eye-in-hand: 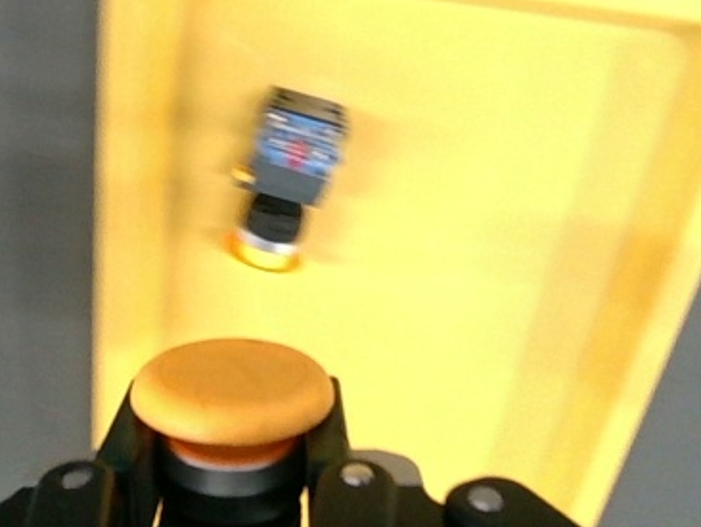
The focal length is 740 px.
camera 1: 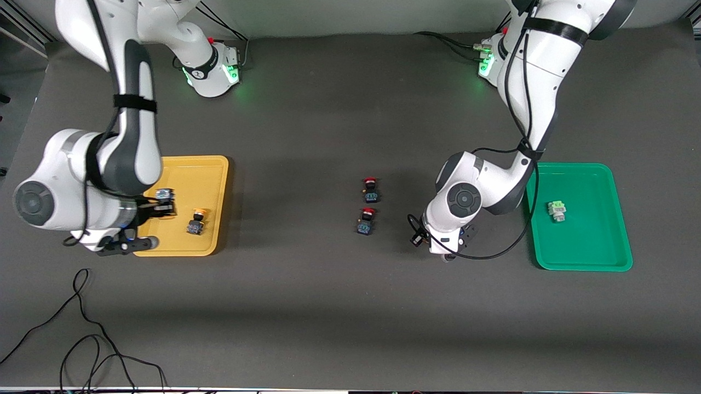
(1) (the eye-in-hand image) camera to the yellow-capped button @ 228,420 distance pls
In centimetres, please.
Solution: Approximately 12.5 centimeters.
